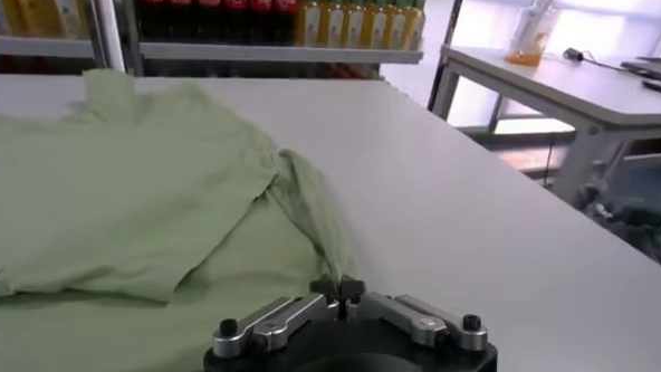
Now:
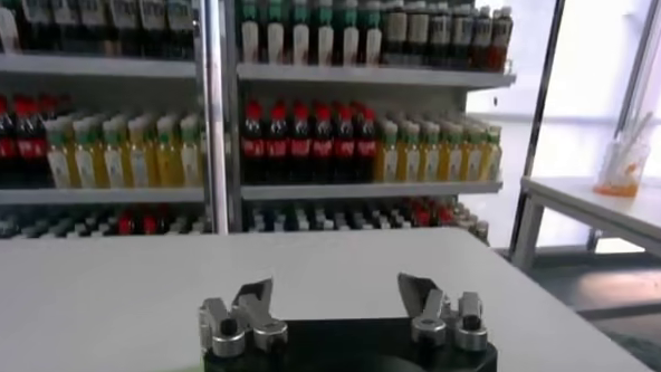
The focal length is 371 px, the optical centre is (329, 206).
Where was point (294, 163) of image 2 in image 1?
[202, 15]
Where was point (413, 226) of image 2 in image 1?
hidden
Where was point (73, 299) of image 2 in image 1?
out of view
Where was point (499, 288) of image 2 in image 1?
[417, 130]
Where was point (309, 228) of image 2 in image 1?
hidden
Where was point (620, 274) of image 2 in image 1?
[513, 151]
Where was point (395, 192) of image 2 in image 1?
[316, 57]
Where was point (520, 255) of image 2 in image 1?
hidden
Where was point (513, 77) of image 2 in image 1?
out of view
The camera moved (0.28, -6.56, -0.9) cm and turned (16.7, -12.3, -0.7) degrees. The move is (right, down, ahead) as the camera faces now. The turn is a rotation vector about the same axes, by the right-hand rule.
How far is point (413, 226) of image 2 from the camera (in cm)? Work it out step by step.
Match in image 1: hidden, so can't triangulate
Estimated depth ≈ 128.8 cm
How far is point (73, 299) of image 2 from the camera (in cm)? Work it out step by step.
Match in image 1: out of view, so can't triangulate
Estimated depth ≈ 43.2 cm
